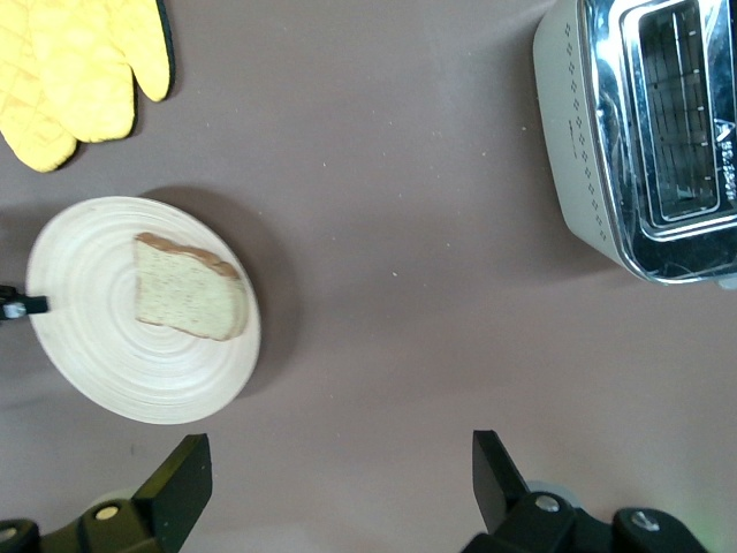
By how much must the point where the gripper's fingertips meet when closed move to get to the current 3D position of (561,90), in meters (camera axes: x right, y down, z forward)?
(0.165, -0.213, 0.196)

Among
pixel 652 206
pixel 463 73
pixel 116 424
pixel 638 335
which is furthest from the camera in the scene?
pixel 116 424

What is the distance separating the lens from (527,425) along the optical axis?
56.8 centimetres

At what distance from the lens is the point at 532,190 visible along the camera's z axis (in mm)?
488

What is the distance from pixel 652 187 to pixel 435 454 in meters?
0.433

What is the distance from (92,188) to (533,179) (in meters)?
0.544

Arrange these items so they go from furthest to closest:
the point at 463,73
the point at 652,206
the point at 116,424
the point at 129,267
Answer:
the point at 116,424 → the point at 129,267 → the point at 463,73 → the point at 652,206

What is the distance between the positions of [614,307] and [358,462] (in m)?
0.389

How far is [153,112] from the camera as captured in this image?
527 millimetres

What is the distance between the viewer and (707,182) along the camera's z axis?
0.312 metres

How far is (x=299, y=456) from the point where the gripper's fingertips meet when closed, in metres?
0.518

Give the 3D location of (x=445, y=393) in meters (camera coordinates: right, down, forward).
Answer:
(0.095, 0.148, 0.572)

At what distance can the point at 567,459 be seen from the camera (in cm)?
57.3

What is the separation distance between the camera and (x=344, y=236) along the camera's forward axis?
535mm

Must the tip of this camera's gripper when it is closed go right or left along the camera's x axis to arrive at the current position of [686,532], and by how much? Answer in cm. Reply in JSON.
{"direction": "right", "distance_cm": 7.8}

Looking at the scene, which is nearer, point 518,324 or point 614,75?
point 614,75

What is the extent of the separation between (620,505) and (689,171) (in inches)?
18.22

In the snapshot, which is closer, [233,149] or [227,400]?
[233,149]

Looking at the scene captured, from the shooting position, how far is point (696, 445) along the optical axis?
1.778 feet

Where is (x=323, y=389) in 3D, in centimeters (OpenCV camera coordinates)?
(-6.5, 15.0, 60.0)

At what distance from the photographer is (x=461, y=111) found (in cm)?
47.5

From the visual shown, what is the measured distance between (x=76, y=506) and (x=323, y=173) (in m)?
0.694

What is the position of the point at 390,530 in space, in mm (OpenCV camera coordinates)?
(29, 368, 647)

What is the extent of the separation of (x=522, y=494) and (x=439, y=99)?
0.440 m

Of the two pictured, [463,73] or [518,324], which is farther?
[518,324]

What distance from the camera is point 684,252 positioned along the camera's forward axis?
31.6 centimetres

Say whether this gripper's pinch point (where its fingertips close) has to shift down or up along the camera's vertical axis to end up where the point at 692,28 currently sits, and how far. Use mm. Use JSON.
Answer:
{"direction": "up", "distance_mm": 221}
